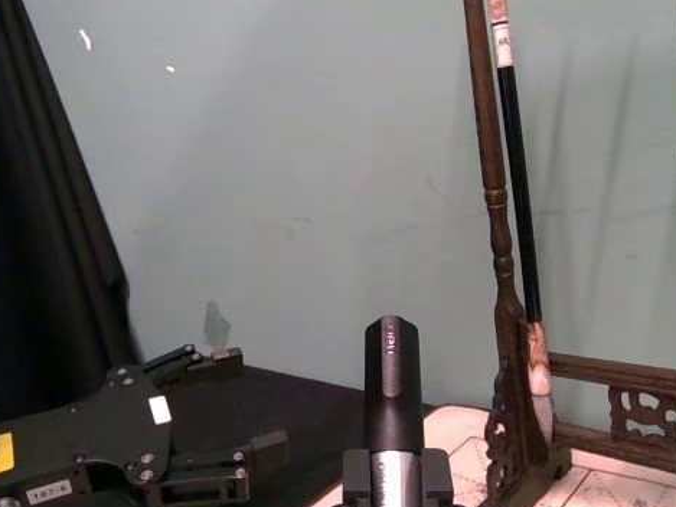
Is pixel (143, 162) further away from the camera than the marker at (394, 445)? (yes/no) Yes.
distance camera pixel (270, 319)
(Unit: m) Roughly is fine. 0.68
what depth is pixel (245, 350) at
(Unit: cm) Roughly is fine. 74
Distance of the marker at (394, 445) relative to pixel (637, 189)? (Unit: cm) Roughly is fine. 30
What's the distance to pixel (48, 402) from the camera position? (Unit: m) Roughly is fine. 0.88
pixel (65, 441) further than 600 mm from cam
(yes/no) No.
